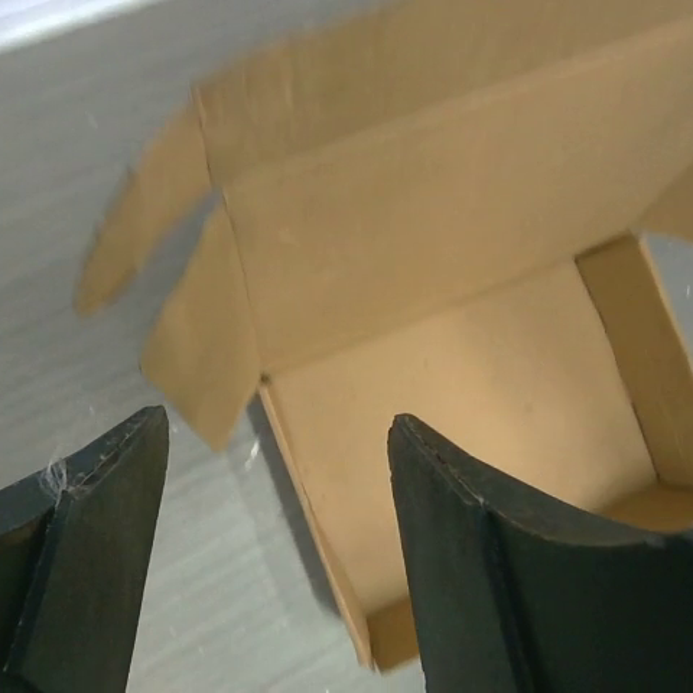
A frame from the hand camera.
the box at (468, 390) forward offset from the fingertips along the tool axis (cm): 16.1
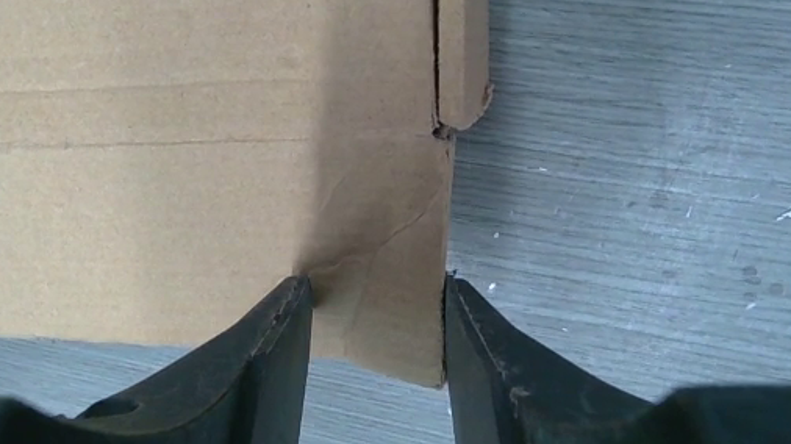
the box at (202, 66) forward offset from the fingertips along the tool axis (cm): 3.2
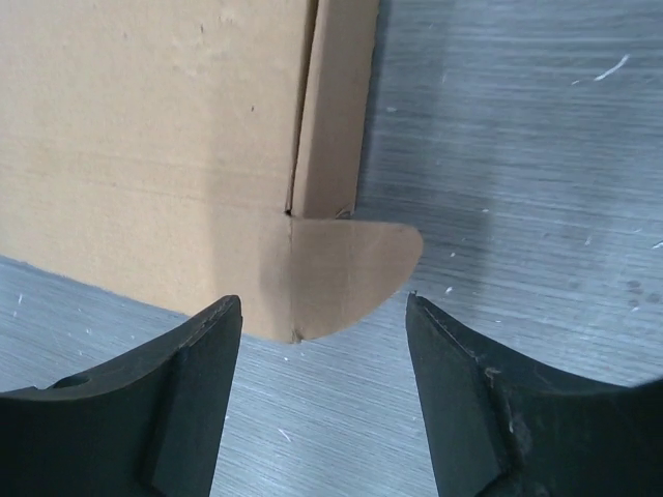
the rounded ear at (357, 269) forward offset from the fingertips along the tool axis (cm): 1.6
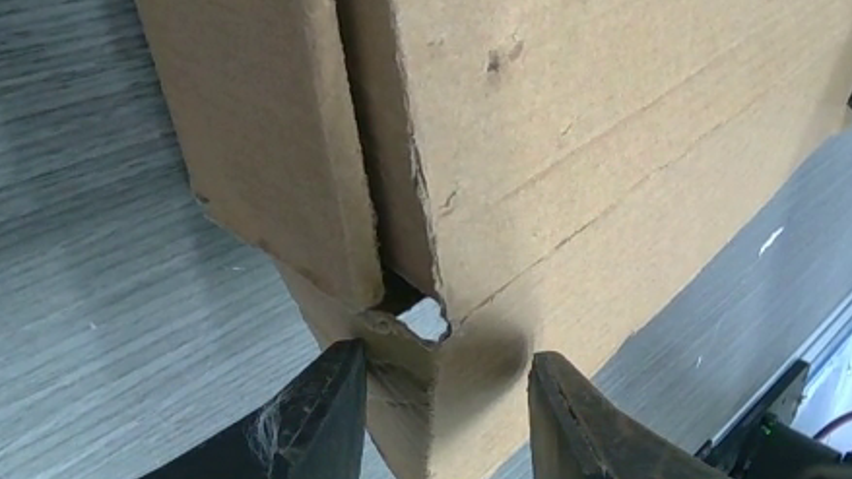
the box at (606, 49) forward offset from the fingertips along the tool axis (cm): 3.6
